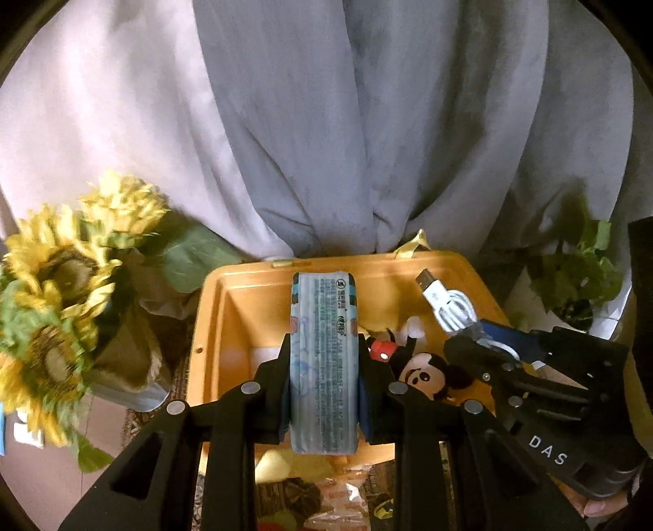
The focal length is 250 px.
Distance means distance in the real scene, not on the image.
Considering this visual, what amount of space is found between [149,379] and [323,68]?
33.0 cm

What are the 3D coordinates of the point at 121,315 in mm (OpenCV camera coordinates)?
(-178, 34, 165)

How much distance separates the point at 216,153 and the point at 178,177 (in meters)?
0.067

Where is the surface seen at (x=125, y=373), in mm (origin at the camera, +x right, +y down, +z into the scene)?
(-187, 91, 168)

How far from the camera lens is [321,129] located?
0.178 meters

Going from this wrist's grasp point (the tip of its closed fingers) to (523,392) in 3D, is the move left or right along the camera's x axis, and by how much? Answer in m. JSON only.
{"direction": "right", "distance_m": 0.091}

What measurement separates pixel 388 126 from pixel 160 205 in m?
0.222

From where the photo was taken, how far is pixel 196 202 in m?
0.232

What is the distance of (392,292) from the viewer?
0.940 feet

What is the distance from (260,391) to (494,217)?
307mm

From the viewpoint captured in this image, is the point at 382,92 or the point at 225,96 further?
the point at 225,96

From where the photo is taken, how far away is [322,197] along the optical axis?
0.240 metres

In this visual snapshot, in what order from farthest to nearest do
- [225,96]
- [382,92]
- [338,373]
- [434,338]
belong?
[434,338] → [225,96] → [382,92] → [338,373]

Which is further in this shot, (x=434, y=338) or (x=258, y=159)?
(x=434, y=338)

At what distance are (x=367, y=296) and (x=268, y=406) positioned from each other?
22.3 cm

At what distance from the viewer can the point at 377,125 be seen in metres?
0.191

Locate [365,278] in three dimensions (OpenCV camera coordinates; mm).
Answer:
(44, 1, 265)

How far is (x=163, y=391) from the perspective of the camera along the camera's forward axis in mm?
254

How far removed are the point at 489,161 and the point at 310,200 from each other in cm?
18.3

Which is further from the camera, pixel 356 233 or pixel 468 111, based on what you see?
pixel 356 233

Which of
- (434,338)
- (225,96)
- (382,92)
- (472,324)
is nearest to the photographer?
(472,324)

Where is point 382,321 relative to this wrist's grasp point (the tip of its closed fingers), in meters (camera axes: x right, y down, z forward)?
(0.078, 0.023, 0.191)

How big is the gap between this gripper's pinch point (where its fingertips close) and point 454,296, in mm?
93

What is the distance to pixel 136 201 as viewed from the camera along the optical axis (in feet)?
0.536

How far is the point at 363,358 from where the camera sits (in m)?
0.095

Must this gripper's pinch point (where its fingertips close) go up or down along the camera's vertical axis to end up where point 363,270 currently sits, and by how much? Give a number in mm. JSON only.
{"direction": "up", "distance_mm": 42}

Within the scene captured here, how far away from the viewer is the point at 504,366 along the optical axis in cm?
10.0
